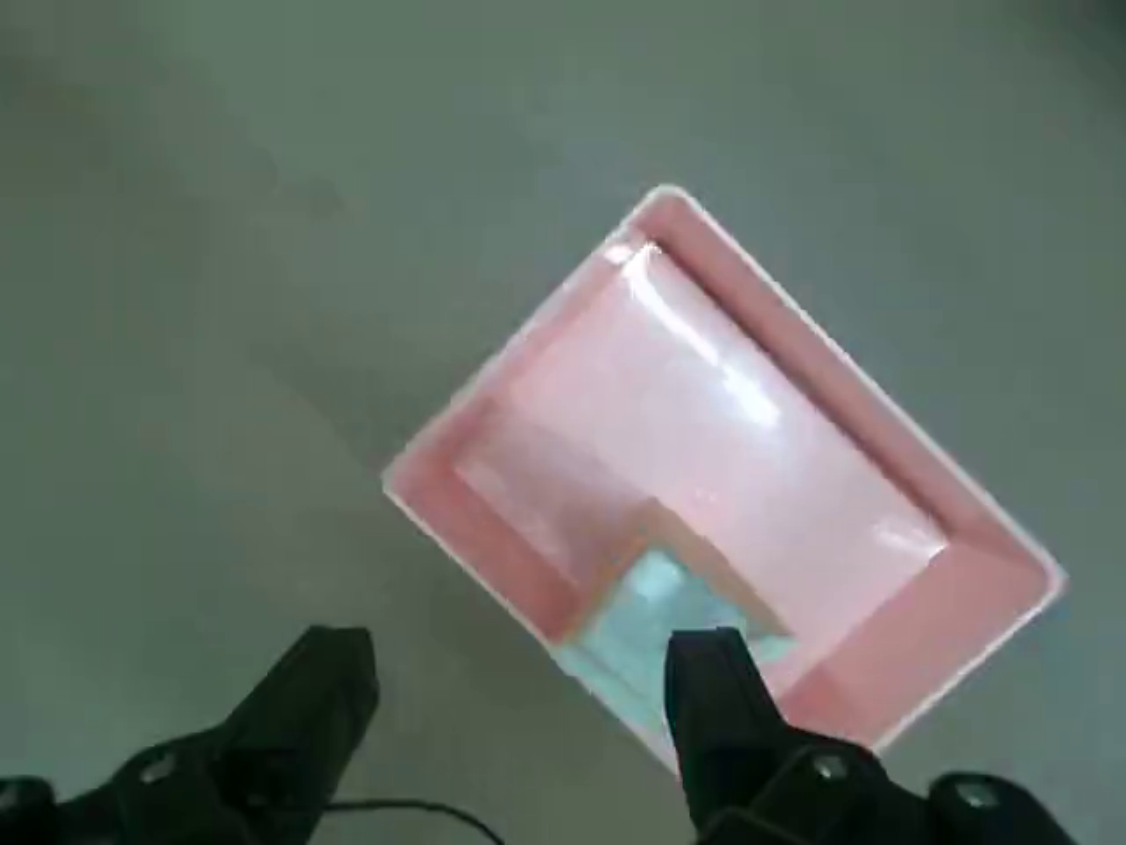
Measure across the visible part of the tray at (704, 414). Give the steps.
Real size ≈ 23.2 cm
Opposite edges: (572, 675), (868, 379)
Apparent size = √((868 − 572)² + (675 − 379)²) = 419 px
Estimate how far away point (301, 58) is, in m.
0.472
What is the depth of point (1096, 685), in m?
0.484
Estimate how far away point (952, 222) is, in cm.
45.7
